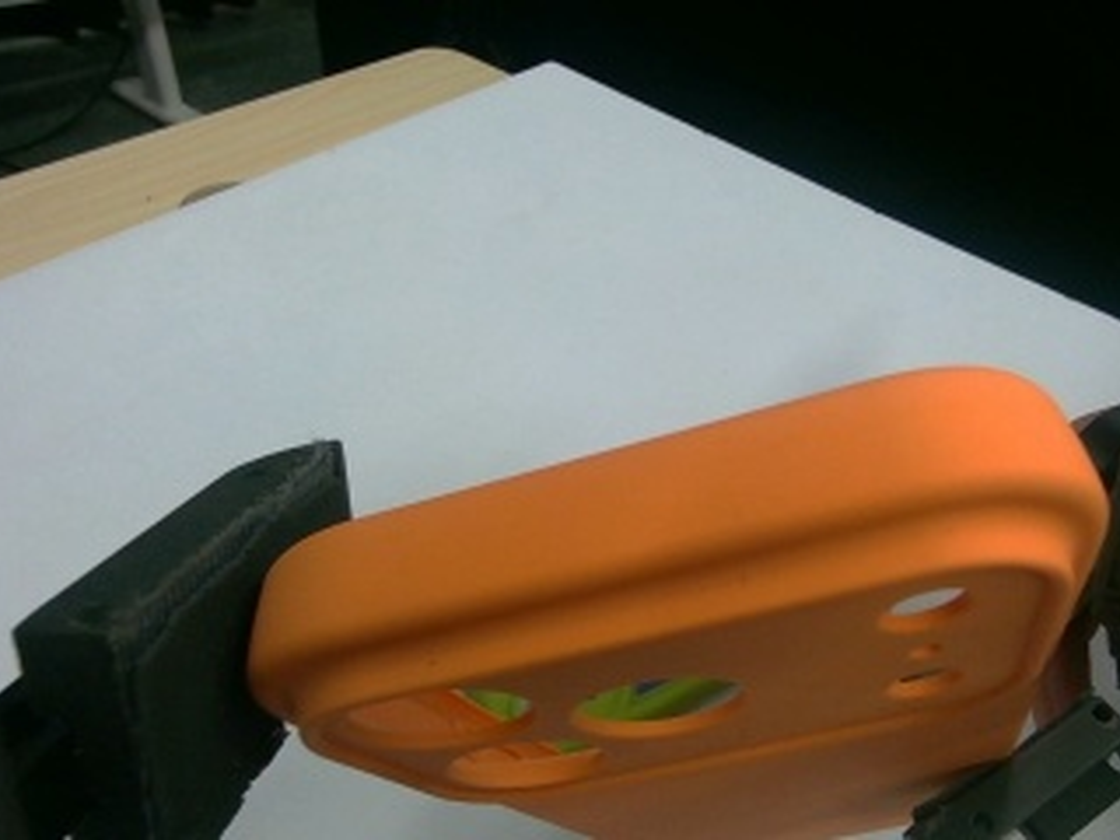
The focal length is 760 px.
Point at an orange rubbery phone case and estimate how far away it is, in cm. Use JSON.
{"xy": [701, 635], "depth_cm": 5.7}
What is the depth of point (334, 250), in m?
0.338
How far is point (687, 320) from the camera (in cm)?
35.9
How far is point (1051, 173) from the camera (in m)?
0.752
